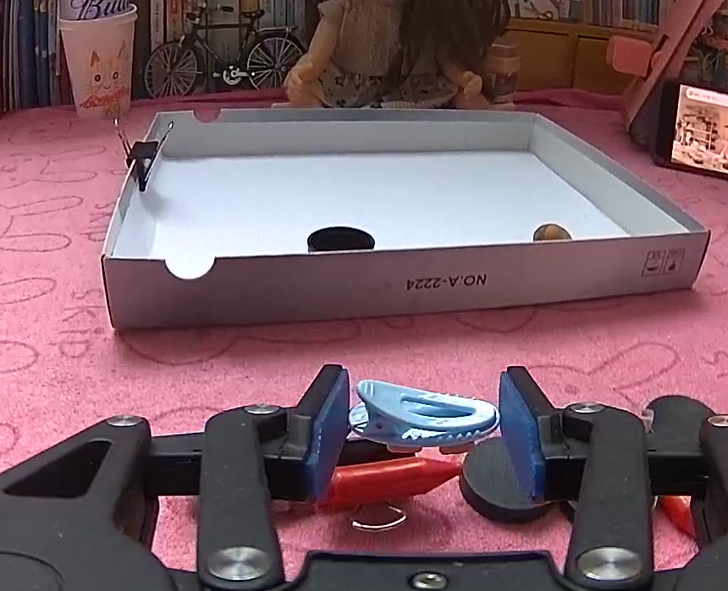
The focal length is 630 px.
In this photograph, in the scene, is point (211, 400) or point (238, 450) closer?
point (238, 450)

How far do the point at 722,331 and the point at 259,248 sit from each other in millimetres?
246

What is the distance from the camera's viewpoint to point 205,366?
0.822ft

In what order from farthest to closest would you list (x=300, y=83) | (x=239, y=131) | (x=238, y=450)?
(x=300, y=83), (x=239, y=131), (x=238, y=450)

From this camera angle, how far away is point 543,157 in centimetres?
48.0

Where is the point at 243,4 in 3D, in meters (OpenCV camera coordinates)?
(-0.134, -0.303, 0.611)

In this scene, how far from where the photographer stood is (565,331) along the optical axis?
0.934 ft

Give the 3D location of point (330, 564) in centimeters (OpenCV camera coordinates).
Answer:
(-0.4, 2.9, 6.4)

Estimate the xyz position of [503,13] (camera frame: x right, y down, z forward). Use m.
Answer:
(0.128, -0.264, 0.541)

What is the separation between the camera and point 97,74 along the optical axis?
518 millimetres

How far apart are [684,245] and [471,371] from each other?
0.14 meters

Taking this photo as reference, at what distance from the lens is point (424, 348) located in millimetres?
268

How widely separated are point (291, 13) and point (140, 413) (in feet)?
1.72

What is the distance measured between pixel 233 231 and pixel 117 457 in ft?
0.89

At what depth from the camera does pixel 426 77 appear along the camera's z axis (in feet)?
1.83

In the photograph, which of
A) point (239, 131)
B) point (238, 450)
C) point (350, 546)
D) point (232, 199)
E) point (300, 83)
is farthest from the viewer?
point (300, 83)

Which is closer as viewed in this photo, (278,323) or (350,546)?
(350,546)

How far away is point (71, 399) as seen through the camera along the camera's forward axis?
226mm

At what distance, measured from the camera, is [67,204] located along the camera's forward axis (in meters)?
0.38

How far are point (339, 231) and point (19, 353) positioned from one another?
17.4 centimetres

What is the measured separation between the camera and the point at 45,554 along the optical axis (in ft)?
0.20

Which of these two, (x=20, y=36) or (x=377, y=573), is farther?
(x=20, y=36)

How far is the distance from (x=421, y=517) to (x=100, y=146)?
0.41 meters
